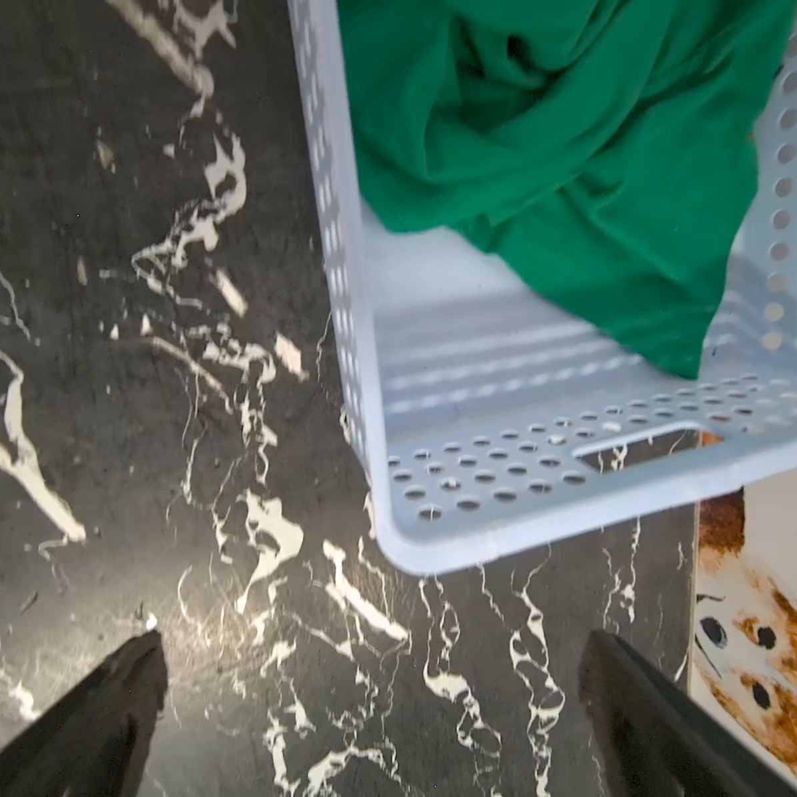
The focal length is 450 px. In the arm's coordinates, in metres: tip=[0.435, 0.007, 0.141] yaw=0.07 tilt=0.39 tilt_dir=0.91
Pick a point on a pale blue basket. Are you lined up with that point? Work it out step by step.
Pale blue basket: at (487, 476)
Going straight down, the gripper lands at: (309, 469)
Gap right in the picture ≈ 0.068 m
Gap up in the picture ≈ 0.007 m
Picture right, in the arm's axes = (cos(yaw), sin(yaw)) = (cos(0.07), sin(0.07)) = (0.998, 0.070)
Picture up, in the arm's axes = (-sin(yaw), cos(yaw)) = (-0.070, 0.998)
Move = gap right × picture right + gap up × picture up = 0.068 × (0.998, 0.070) + 0.007 × (-0.070, 0.998) = (0.067, 0.012) m
Goal = tip + move = (0.435, 0.007) + (0.067, 0.012) = (0.502, 0.019) m
Length of the move = √(0.067² + 0.012²) = 0.068 m
Lined up (within 0.02 m)? 0.068 ≥ 0.02, so no
